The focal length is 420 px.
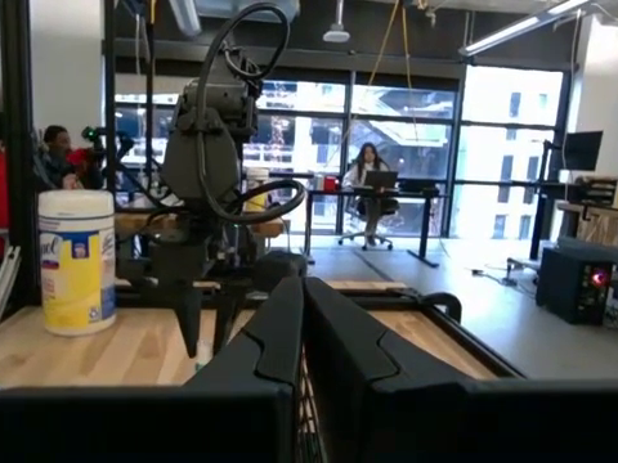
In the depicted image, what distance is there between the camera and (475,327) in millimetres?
2818

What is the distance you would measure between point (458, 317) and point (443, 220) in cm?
455.4

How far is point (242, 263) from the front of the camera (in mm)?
413

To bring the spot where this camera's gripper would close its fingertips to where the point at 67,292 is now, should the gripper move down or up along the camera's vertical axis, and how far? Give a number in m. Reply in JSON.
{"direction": "down", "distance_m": 0.071}

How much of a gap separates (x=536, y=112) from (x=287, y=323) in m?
5.741

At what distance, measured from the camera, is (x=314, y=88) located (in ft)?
15.673

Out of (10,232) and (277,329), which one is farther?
(10,232)

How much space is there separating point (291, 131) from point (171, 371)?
4.523m

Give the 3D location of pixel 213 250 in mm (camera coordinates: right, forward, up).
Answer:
(-83, 354, -16)

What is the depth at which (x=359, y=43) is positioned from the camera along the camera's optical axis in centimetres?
465.2

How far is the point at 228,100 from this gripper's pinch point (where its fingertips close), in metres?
0.331

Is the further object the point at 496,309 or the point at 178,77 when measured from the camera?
the point at 178,77

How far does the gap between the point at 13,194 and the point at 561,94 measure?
5.659 metres

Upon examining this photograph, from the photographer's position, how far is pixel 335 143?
490.5cm

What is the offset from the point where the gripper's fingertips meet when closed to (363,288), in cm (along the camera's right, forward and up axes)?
(10.8, 75.8, -9.9)

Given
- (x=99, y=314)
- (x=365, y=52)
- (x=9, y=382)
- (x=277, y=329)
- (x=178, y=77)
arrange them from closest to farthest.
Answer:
1. (x=277, y=329)
2. (x=9, y=382)
3. (x=99, y=314)
4. (x=178, y=77)
5. (x=365, y=52)

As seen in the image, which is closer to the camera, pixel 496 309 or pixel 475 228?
pixel 496 309

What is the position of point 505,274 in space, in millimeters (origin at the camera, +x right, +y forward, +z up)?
(1808, 4067, -400)

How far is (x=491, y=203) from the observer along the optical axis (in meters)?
5.170

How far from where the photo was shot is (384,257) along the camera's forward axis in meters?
4.368

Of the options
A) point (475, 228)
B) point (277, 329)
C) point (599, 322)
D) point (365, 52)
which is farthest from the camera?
point (475, 228)

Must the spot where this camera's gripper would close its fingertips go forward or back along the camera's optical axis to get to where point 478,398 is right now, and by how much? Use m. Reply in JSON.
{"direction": "back", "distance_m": 0.071}

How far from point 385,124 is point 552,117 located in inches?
75.12

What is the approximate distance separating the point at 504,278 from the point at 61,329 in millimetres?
3967

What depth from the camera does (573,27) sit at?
4786 mm

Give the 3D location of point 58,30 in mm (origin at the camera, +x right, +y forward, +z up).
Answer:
(-1998, 3133, 1610)

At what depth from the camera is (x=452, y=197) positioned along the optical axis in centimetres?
512.3
